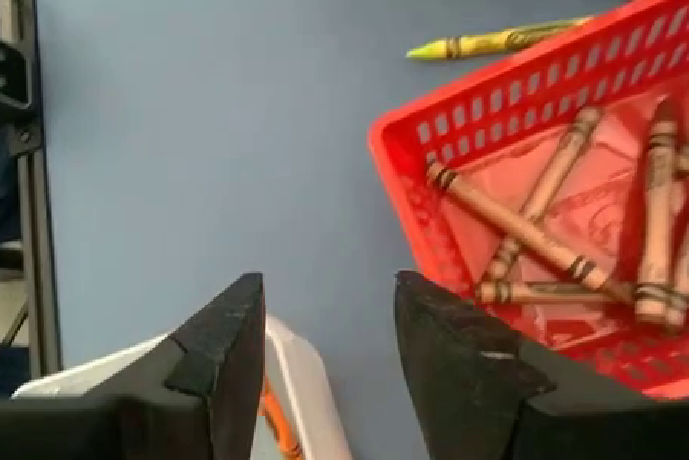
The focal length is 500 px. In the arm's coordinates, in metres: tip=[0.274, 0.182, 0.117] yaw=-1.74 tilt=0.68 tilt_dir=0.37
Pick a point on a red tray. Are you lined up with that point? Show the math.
Red tray: pixel (596, 200)
Where the gripper would land, going straight down: (417, 310)
Gap right in the image ≈ 0.073 m
Gap up in the image ≈ 0.043 m
Image right, in the arm's axes = (cos(yaw), sin(yaw)) = (cos(-1.74), sin(-1.74)) = (-0.168, -0.986)
Image up, in the arm's axes = (-sin(yaw), cos(yaw)) = (0.986, -0.168)
Move = gap right × image right + gap up × image up = 0.073 × (-0.168, -0.986) + 0.043 × (0.986, -0.168) = (0.030, -0.079) m
Target = tip + move = (0.274, 0.182) + (0.030, -0.079) = (0.304, 0.103) m
Length of the move = √(0.030² + (-0.079)²) = 0.085 m
Lined up (within 0.02 m)? 0.085 ≥ 0.02, so no
